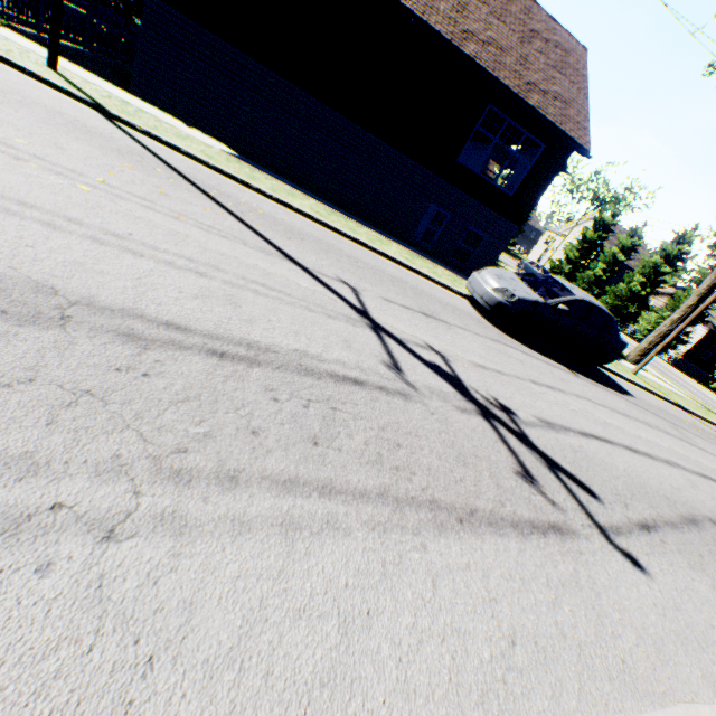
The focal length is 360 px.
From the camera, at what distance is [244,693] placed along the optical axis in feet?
4.22

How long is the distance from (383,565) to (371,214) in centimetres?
1458

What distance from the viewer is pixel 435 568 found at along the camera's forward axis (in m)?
2.12

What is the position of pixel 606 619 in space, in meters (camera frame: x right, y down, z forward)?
(1.76, 1.84, 2.53)

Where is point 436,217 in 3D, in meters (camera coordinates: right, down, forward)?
(5.32, -9.47, 24.16)

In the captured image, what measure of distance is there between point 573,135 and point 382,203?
25.3ft

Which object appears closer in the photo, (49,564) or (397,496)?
(49,564)

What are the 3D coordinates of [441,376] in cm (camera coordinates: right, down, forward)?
(106, 24, 457)

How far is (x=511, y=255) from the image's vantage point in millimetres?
63344

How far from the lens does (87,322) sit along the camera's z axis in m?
2.36

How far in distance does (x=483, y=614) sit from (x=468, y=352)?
4.36 meters

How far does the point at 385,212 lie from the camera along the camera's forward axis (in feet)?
48.3

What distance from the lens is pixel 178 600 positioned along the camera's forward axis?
1.41 metres

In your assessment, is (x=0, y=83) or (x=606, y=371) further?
(x=606, y=371)

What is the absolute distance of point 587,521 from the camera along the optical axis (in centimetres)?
347

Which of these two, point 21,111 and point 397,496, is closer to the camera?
point 397,496

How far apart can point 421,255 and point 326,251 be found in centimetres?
582

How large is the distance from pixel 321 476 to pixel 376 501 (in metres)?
0.40

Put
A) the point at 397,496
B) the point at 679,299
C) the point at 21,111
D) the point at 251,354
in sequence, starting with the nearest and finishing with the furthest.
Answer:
1. the point at 397,496
2. the point at 251,354
3. the point at 21,111
4. the point at 679,299

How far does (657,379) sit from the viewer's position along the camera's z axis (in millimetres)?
16531

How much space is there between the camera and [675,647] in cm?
264

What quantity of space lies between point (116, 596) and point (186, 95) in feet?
50.3

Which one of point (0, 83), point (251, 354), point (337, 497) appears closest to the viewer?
point (337, 497)
